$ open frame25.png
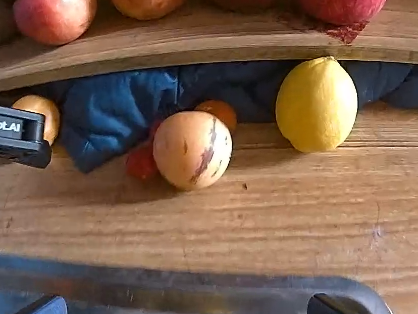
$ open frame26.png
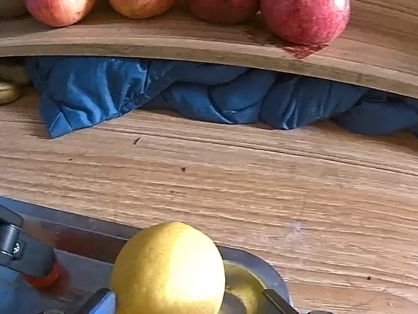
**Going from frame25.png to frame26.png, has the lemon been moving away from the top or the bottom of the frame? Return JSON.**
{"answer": "the top"}

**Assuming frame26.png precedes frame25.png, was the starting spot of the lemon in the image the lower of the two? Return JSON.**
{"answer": "yes"}

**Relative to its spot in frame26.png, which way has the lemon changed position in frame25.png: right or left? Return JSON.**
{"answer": "right"}

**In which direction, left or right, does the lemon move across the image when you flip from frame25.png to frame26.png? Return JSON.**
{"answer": "left"}

